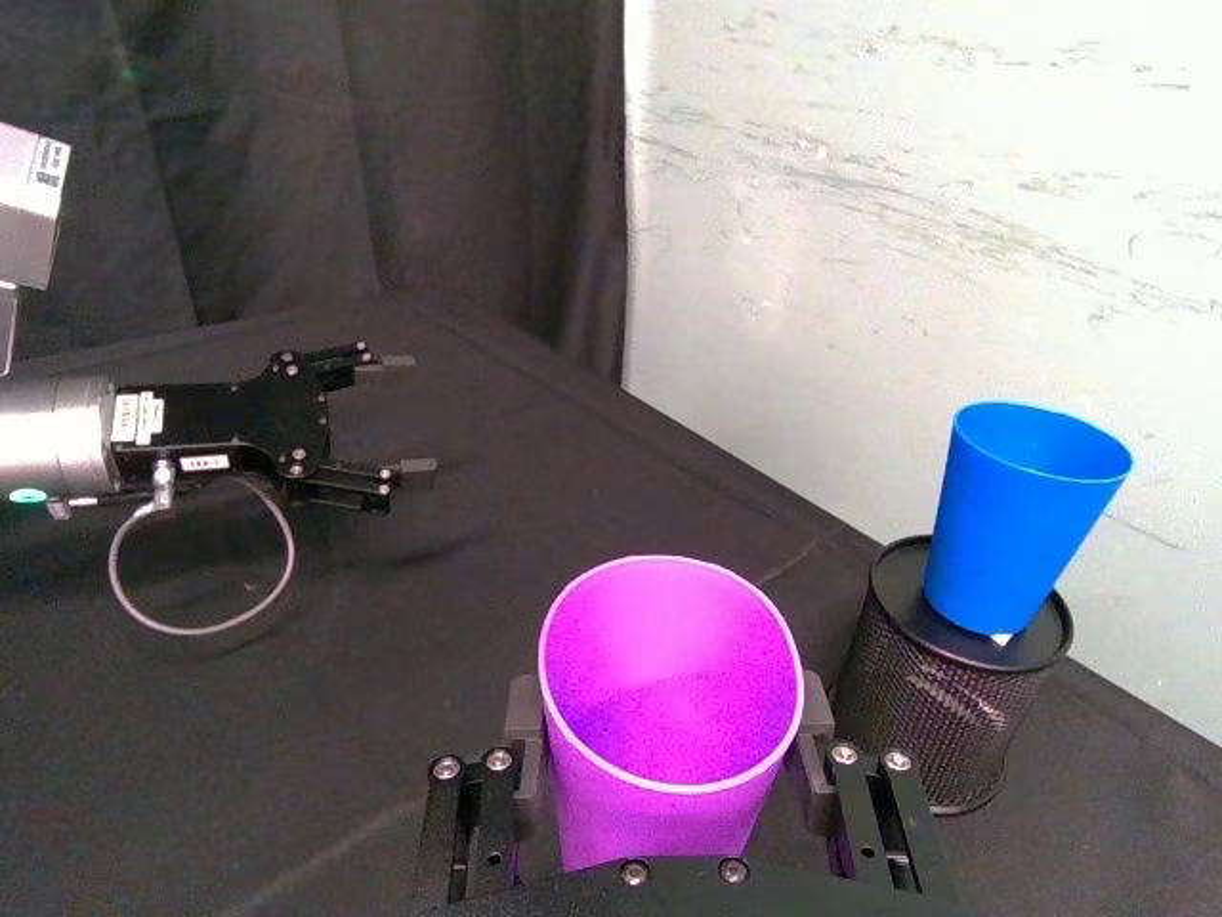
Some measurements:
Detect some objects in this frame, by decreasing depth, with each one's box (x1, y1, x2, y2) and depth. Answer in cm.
- black mesh pen holder: [834, 537, 1073, 816]; 31.2 cm
- blue cup: [924, 403, 1132, 634]; 26.5 cm

